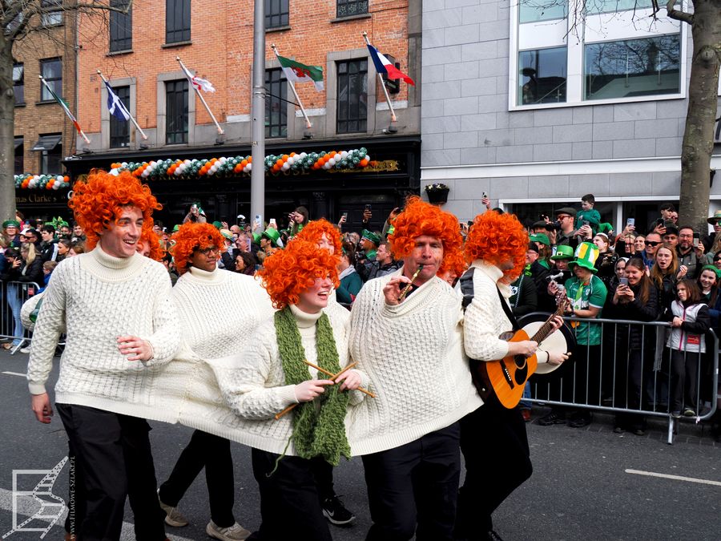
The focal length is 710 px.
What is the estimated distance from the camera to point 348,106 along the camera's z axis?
18500 millimetres

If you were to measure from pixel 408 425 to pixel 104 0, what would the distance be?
57.8ft

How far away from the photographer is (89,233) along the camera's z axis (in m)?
3.70

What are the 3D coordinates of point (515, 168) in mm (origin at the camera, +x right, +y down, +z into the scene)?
(3486, -2288, 15977)

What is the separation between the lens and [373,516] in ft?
10.6

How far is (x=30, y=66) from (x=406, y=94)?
1455 centimetres

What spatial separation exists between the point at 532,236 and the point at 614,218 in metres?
7.26

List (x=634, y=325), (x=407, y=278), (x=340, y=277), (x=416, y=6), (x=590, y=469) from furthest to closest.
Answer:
1. (x=416, y=6)
2. (x=340, y=277)
3. (x=634, y=325)
4. (x=590, y=469)
5. (x=407, y=278)

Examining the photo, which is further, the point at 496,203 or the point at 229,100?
the point at 229,100

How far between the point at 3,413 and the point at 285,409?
5.32m

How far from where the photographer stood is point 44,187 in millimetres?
23609

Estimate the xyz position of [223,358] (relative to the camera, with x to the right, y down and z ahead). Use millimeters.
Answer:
(-738, 476, 3836)

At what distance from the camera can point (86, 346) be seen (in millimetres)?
3600

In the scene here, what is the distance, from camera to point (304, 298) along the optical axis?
3.22 m

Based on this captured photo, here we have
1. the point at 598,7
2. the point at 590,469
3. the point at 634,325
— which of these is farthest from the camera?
the point at 598,7

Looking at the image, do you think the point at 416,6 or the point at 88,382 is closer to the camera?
the point at 88,382

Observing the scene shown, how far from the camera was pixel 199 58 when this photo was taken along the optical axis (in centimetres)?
2056

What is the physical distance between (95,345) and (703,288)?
6.03 m

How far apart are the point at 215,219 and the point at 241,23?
5.55m

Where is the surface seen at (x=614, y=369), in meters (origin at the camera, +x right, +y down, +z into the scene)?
(2.56, 0.99, 7.17)

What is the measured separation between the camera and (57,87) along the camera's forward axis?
77.8 feet

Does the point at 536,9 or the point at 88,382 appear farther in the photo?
the point at 536,9

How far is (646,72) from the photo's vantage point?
1478cm
